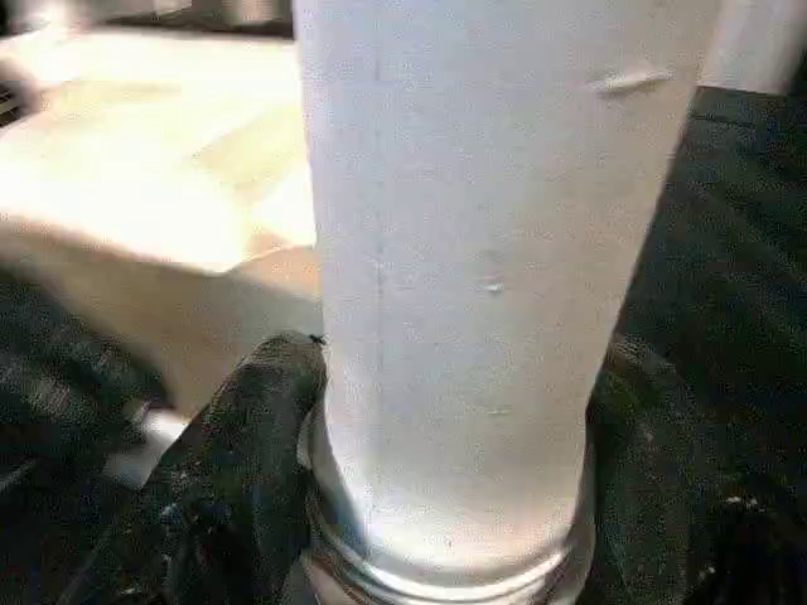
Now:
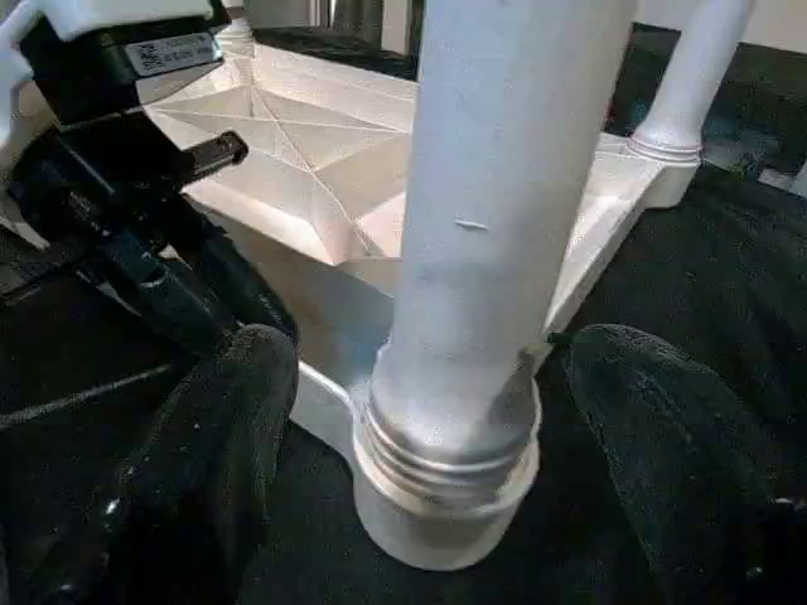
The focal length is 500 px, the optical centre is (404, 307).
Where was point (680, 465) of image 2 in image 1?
on the gripper
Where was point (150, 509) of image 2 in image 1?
on the gripper
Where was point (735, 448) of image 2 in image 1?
on the gripper
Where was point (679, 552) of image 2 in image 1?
on the gripper
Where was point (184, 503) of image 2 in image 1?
on the gripper
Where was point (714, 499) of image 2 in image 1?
on the gripper
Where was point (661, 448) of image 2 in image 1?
on the gripper
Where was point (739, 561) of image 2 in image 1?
on the gripper
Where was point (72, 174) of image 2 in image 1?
out of view
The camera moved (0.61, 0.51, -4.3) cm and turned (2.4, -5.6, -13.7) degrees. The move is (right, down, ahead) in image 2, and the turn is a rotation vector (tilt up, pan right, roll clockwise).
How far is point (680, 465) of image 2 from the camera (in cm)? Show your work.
Match in image 1: it moves with the camera, so can't triangulate
Estimated depth ≈ 7.0 cm
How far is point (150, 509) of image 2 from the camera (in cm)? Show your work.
Match in image 1: it moves with the camera, so can't triangulate
Estimated depth ≈ 6.0 cm
